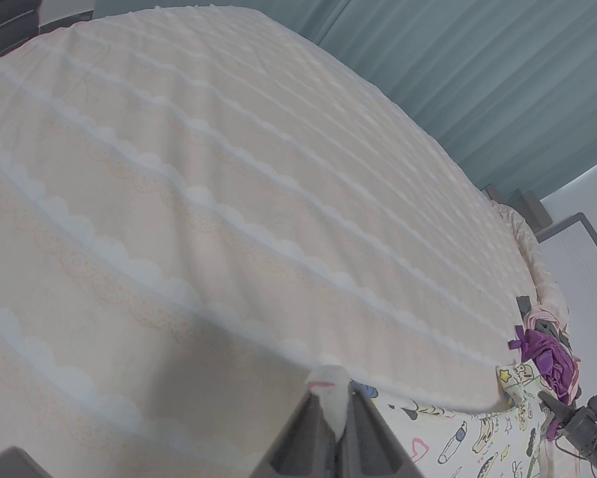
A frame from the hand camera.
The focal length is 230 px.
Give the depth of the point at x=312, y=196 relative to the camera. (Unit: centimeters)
25 centimeters

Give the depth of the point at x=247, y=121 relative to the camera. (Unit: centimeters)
27 centimeters

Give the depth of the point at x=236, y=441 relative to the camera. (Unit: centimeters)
10 centimeters

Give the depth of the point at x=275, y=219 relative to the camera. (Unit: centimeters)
21 centimeters

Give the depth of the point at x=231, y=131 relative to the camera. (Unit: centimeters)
25 centimeters

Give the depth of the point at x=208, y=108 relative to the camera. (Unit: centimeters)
25 centimeters

